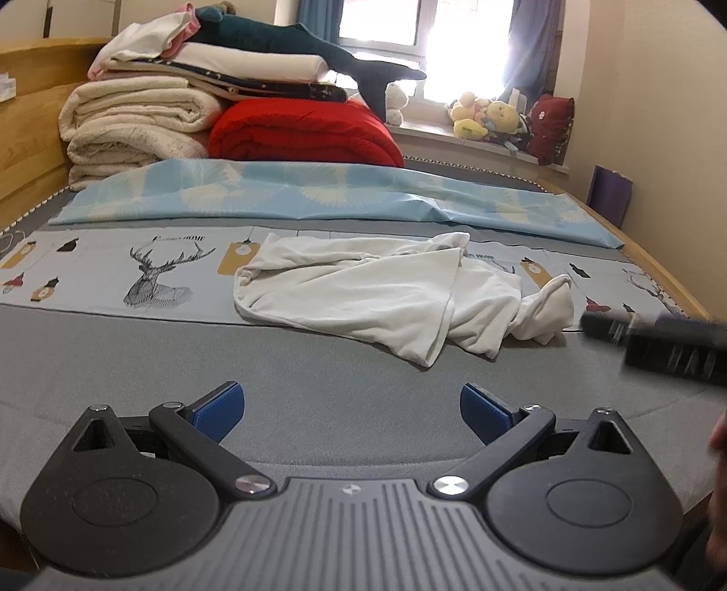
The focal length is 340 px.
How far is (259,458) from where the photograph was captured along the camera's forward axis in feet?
0.924

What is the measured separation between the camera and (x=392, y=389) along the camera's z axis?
371 millimetres

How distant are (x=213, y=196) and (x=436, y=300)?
595 mm

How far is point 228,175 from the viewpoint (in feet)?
2.702

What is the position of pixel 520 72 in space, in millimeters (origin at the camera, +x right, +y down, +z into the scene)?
(968, -1352, 1446)

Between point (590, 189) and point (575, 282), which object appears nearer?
point (575, 282)

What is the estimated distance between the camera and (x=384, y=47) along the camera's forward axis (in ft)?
5.580

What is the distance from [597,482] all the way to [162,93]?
1.131 m

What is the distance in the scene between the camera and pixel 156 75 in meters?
0.721

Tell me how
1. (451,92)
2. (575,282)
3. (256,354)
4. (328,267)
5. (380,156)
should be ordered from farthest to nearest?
(451,92), (380,156), (575,282), (328,267), (256,354)

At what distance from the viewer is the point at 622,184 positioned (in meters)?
1.091

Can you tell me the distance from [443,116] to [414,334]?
152.2 centimetres

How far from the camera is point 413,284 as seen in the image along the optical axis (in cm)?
51.9

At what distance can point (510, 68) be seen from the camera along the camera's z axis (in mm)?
1478

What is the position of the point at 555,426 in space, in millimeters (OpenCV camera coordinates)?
(61, 37, 84)

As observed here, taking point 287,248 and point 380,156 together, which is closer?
point 287,248

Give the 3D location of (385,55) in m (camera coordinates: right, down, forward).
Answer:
(0.201, -1.602, 1.734)

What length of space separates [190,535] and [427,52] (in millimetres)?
2439

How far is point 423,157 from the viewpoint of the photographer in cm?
134.3

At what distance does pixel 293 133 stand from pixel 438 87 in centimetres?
161.6

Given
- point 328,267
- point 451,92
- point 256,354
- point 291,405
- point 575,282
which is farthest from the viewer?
point 451,92

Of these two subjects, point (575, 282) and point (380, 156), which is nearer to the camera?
point (575, 282)

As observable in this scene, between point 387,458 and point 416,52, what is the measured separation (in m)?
2.325
